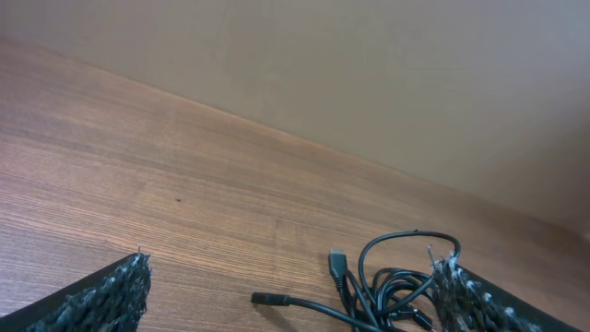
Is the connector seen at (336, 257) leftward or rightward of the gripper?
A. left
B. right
B. right
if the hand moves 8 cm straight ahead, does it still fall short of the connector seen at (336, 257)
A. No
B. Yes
B. Yes
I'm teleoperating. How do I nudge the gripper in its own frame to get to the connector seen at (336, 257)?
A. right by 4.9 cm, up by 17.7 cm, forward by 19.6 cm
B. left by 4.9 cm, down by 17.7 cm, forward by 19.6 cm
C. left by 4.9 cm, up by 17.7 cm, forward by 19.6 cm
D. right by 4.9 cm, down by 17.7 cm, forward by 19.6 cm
D. right by 4.9 cm, down by 17.7 cm, forward by 19.6 cm
